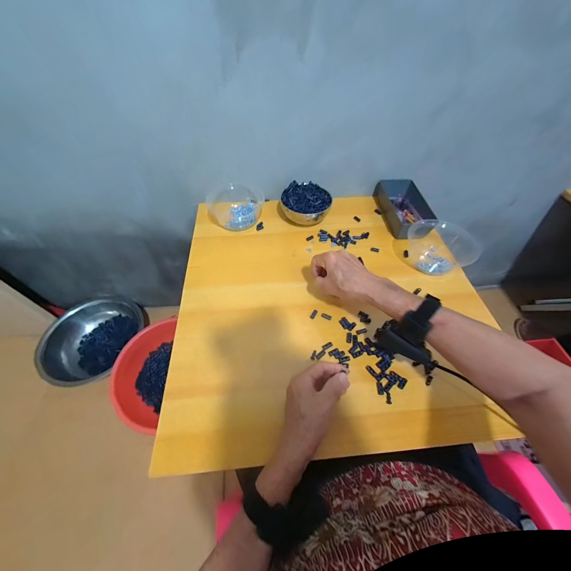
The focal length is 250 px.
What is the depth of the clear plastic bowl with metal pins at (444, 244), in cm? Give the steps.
Endpoints: (406, 250), (481, 250)
Real size ≈ 16.5 cm
Apparent size = 481 − 406 = 75 px
Depth = focal length × real size ÷ apparent size = 250 × 16.5 ÷ 75 = 55.0 cm
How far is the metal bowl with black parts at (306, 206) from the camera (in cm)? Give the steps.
Endpoints: (279, 202), (332, 202)
Real size ≈ 13.4 cm
Apparent size = 332 − 279 = 53 px
Depth = focal length × real size ÷ apparent size = 250 × 13.4 ÷ 53 = 63.2 cm
